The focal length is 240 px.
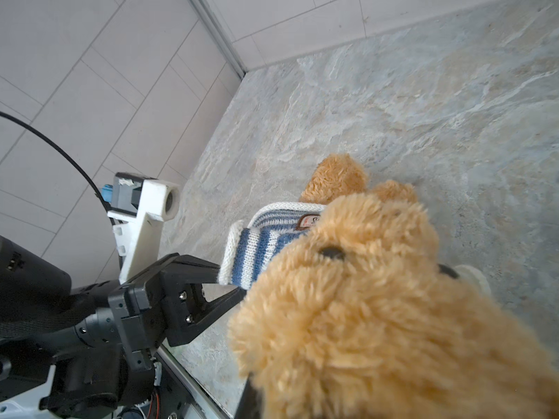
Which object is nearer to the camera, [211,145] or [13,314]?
[13,314]

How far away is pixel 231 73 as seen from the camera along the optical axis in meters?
0.794

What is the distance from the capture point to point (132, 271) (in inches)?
7.75

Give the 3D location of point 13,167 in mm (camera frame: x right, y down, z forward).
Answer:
(-524, -78, 453)

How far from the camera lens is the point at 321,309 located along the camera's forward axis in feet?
0.202

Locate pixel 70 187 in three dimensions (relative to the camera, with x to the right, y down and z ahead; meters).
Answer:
(-0.473, -0.046, 0.521)

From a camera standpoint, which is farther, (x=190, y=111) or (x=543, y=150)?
(x=190, y=111)

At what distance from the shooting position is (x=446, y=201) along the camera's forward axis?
1.012 feet

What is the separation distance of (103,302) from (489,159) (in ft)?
1.474

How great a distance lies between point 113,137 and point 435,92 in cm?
67.4

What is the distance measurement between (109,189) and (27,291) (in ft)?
0.297

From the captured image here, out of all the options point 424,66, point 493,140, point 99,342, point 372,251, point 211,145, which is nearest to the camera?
point 372,251

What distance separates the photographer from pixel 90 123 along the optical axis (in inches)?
21.18

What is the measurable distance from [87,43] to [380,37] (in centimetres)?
62.2

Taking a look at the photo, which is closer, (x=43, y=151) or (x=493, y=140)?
(x=493, y=140)

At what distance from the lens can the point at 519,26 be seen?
377 mm

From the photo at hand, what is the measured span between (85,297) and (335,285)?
0.237 m

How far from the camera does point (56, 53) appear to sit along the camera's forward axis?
485 mm

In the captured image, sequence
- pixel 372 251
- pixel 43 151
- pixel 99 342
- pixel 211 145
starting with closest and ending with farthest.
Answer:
pixel 372 251 < pixel 99 342 < pixel 43 151 < pixel 211 145

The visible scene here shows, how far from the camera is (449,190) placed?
12.34 inches

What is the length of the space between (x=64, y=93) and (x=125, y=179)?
49.3 centimetres

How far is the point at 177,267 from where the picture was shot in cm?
20.3

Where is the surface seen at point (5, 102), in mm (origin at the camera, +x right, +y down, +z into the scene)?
(-514, -190, 440)
